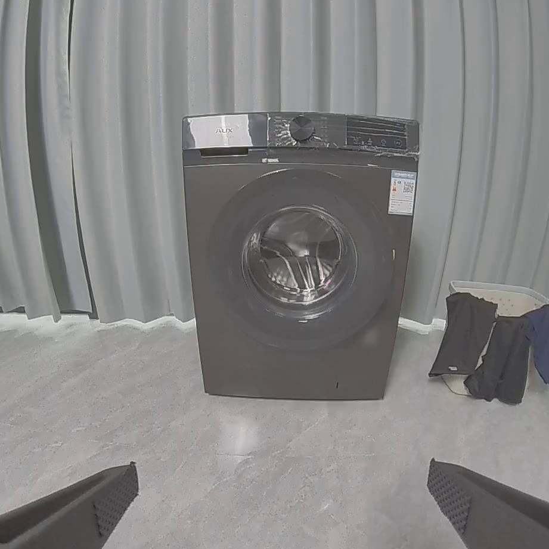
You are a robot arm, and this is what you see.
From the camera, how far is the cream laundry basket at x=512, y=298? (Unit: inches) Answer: Close to 41.0 in.
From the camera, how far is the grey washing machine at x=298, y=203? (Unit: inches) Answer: Close to 29.4 in.
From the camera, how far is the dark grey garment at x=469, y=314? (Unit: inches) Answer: Close to 34.1 in.
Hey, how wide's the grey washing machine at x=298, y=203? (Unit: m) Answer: 0.588 m or so.
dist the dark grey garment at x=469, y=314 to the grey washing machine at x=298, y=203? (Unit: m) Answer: approx 0.622 m
